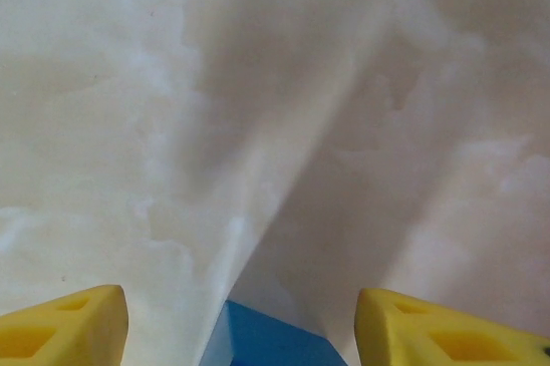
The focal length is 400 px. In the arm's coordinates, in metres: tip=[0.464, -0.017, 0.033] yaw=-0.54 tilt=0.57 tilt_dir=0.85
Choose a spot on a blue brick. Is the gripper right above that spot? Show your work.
Blue brick: at (275, 360)
Spot straight below the gripper: (241, 306)
Gap right in the picture ≈ 0.005 m
Gap up in the picture ≈ -0.006 m
Picture right, in the arm's axes = (cos(yaw), sin(yaw)) = (cos(-0.54), sin(-0.54)) = (0.858, -0.514)
Picture up, in the arm's axes = (-sin(yaw), cos(yaw)) = (0.514, 0.858)
Move = gap right × picture right + gap up × picture up = 0.005 × (0.858, -0.514) + (-0.006) × (0.514, 0.858) = (0.001, -0.008) m
Goal = tip + move = (0.464, -0.017) + (0.001, -0.008) = (0.465, -0.025) m
Length of the move = √(0.001² + (-0.008)²) = 0.008 m
Lined up (within 0.02 m)? 0.008 < 0.02, so yes
